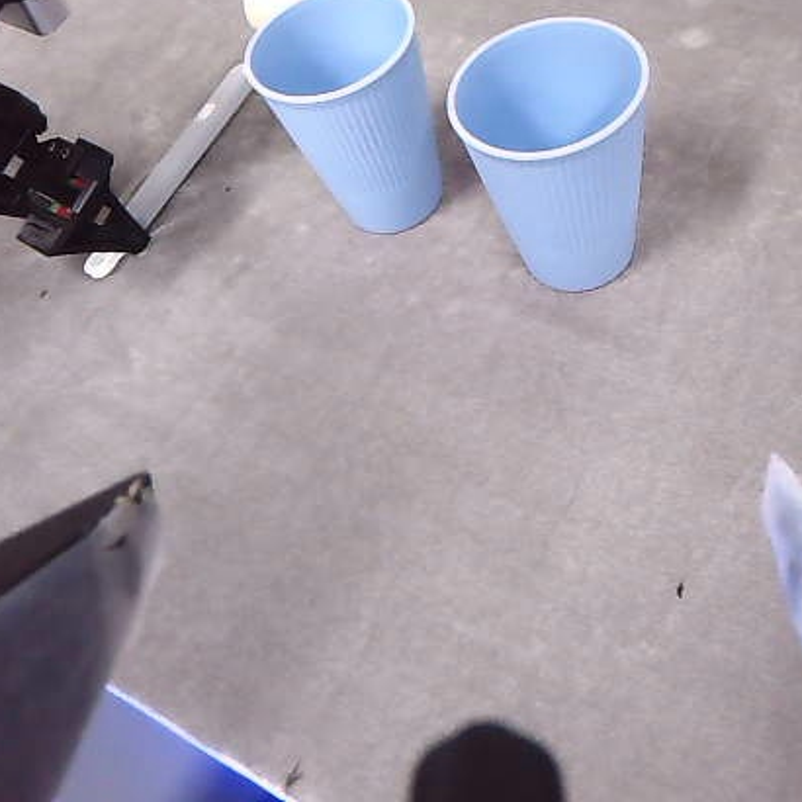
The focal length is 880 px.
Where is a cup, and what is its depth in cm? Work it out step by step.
Position in the image: (546, 102)
Edge pixels: (535, 274), (553, 19)
Size in the image = sqrt((553 - 535)^2 + (274 - 19)^2) = 256 px
Actual size ≈ 11.5 cm
Distance = focal length * actual size / size in the image = 880 * 11.5 / 256 = 39.5 cm
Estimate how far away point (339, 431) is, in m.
0.416
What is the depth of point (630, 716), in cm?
32.0
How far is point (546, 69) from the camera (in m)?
0.393
